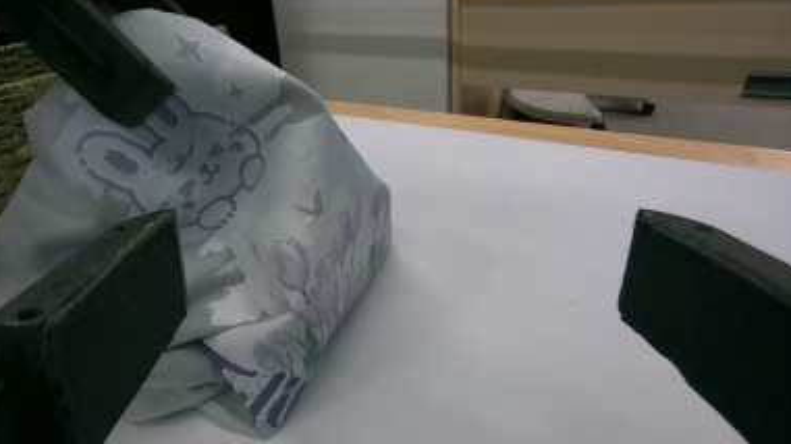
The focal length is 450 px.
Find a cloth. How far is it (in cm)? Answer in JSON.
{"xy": [239, 156], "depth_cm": 21.0}
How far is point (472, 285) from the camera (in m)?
0.282
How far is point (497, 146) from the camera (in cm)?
44.9
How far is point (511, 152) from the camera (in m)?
0.434
